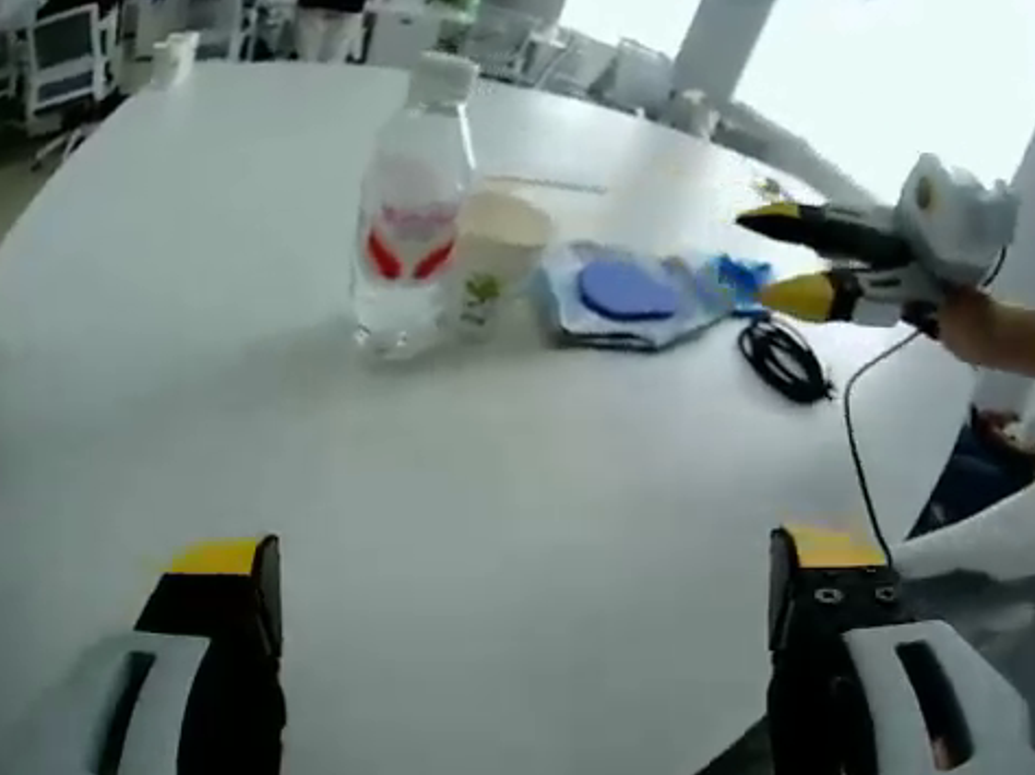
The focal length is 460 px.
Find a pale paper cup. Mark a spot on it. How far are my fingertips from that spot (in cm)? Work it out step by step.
Where the fingertips would meet: pixel (501, 520), depth ~ 12.4 cm
Pale paper cup: pixel (501, 234), depth ~ 27.4 cm
Ahead = object depth - fingertip depth = 27.4 - 12.4 = 15.0 cm
Right of the fingertips ~ -0.3 cm
Down from the fingertips ~ -11.5 cm
Total distance = sqrt(ahead**2 + right**2 + down**2) = sqrt(15.0**2 + (-0.3)**2 + (-11.5)**2) = 18.9 cm
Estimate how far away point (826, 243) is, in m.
0.248
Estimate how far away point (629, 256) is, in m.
0.471
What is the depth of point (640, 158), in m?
0.854
